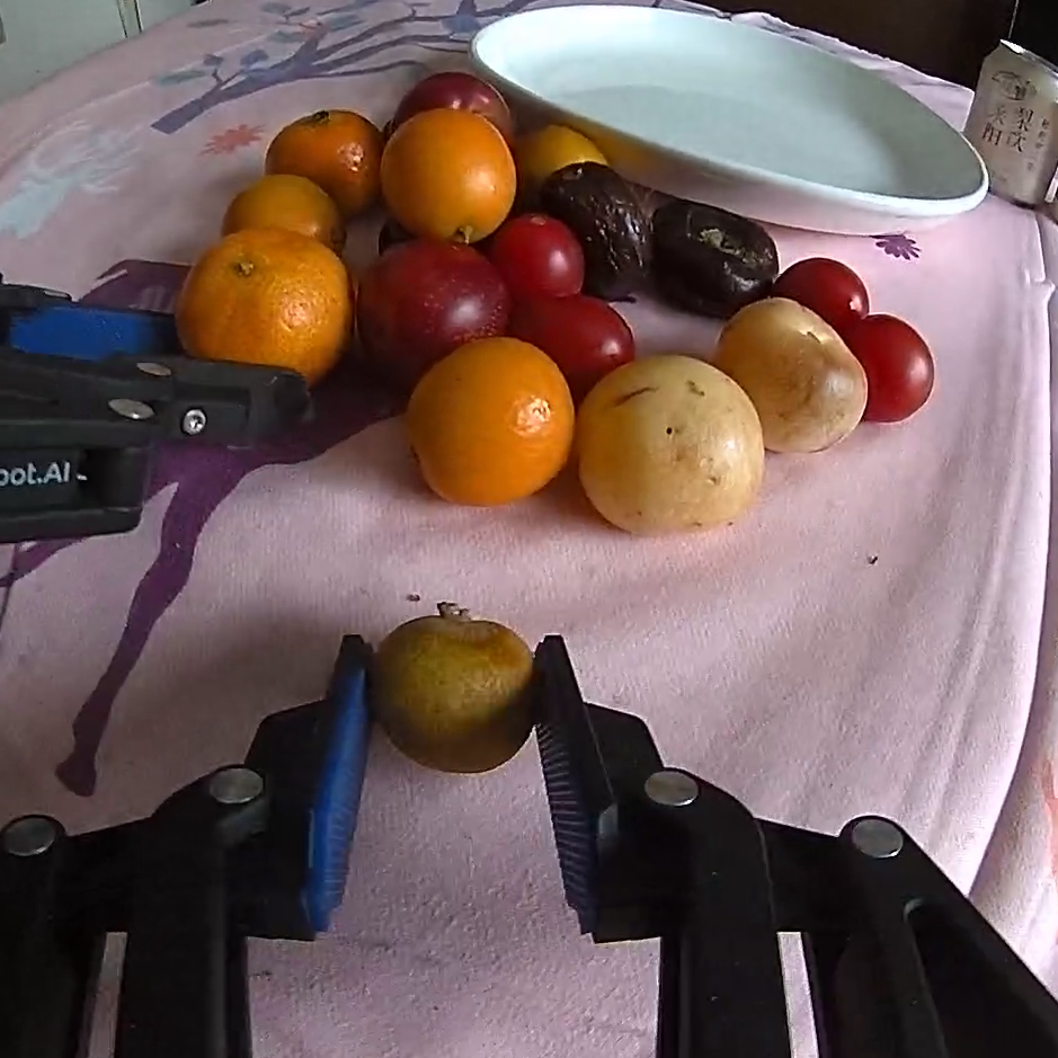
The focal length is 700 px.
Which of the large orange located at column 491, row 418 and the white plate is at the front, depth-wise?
the large orange
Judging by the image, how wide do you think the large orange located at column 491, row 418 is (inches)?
around 1.4 in
